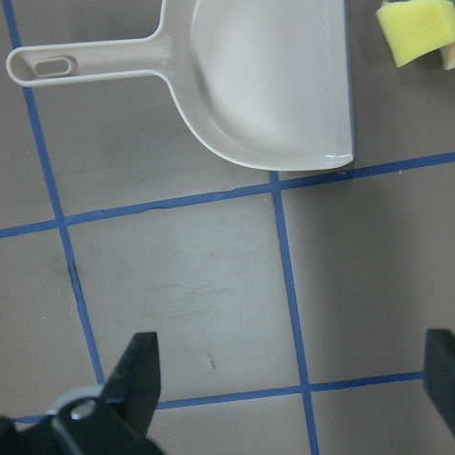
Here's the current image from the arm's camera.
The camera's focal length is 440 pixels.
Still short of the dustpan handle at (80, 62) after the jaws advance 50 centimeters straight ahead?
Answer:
no
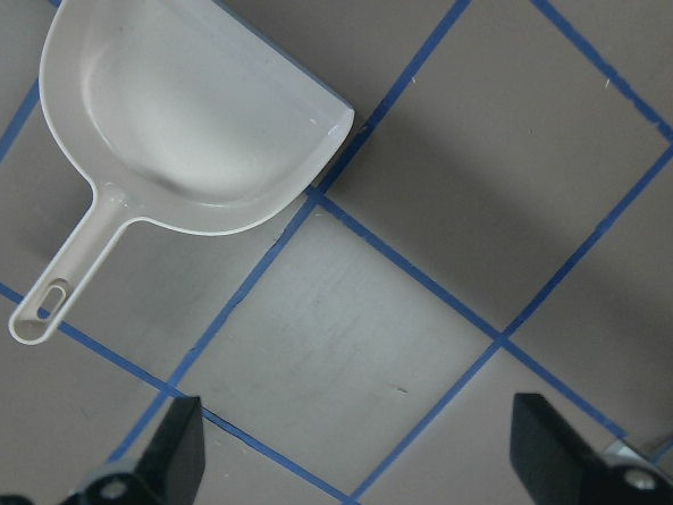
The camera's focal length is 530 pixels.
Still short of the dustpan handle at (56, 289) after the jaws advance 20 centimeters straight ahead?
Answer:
yes
